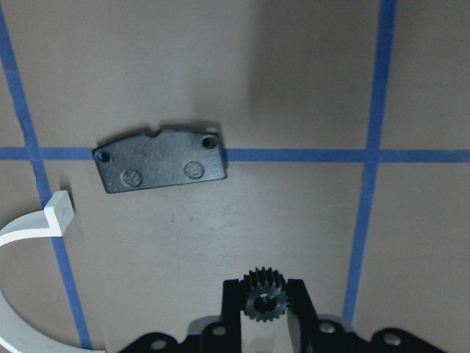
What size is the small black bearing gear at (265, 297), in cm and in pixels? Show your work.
Actual span ≈ 2.1 cm
Endpoints: (263, 267), (267, 319)
Apparent span = √((267 - 263)² + (319 - 267)²) = 52 px
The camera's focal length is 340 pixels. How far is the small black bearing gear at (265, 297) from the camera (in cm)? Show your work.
Distance from the camera = focal length × actual span / apparent span = 340 × 2.1 / 52 = 13.7 cm
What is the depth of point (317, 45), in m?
0.213
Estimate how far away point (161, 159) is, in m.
0.234
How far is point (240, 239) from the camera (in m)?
0.271
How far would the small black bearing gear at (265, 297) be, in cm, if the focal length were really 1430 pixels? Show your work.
Distance from the camera = focal length × actual span / apparent span = 1430 × 2.1 / 52 = 57.8 cm
